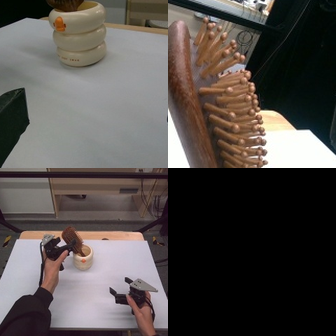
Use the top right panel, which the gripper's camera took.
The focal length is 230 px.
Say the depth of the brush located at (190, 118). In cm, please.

Around 8.1 centimeters.

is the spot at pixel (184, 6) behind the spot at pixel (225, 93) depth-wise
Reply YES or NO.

YES.

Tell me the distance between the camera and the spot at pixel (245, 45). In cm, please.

I'd estimate 171.9 centimeters.

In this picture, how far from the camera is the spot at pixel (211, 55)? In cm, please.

Approximately 9.5 centimeters.

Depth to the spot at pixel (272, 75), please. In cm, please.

Estimated at 146.5 centimeters.

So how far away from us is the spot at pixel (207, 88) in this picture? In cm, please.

The depth is 8.8 centimeters.

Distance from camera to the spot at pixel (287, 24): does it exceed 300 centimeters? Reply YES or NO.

NO.

